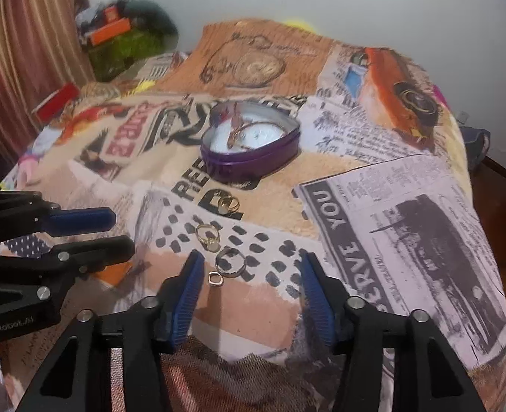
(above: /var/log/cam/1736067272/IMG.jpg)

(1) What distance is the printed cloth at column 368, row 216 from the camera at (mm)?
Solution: Approx. 181 mm
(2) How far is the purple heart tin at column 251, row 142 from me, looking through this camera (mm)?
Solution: Approx. 215 mm
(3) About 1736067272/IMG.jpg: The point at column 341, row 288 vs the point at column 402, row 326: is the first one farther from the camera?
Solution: Yes
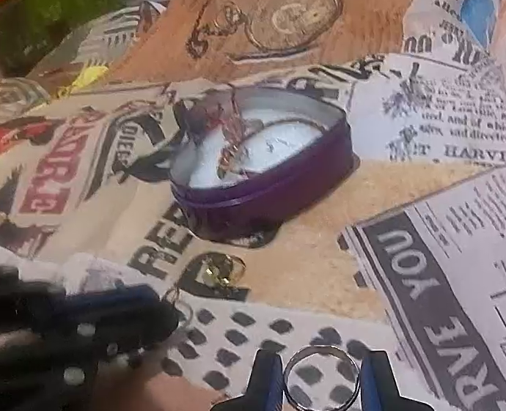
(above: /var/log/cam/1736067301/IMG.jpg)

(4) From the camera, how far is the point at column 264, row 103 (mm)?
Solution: Approx. 277 mm
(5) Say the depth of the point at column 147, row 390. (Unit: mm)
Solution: Approx. 171 mm
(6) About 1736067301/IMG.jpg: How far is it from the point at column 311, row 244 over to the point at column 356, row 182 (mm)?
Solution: Approx. 49 mm
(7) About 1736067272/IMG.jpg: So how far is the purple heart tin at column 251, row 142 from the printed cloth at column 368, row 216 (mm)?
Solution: Approx. 127 mm
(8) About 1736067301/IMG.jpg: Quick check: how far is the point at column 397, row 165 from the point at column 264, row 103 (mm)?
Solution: Approx. 90 mm
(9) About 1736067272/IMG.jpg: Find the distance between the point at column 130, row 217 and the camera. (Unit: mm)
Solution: Approx. 174 mm
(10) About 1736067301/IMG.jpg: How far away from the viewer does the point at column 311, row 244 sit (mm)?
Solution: Approx. 218 mm
